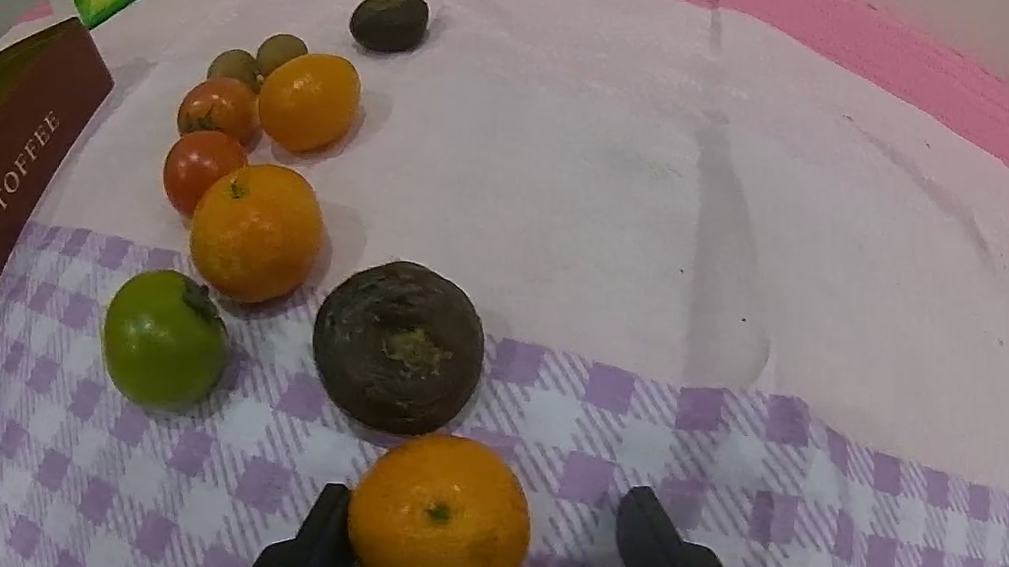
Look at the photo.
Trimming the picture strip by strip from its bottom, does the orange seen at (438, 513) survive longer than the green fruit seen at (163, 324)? No.
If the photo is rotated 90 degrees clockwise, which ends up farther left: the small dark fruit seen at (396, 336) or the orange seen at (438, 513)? The orange.
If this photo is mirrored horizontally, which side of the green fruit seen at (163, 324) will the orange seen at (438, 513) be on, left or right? Left.
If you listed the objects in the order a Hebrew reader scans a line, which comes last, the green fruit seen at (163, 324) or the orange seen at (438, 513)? The green fruit.
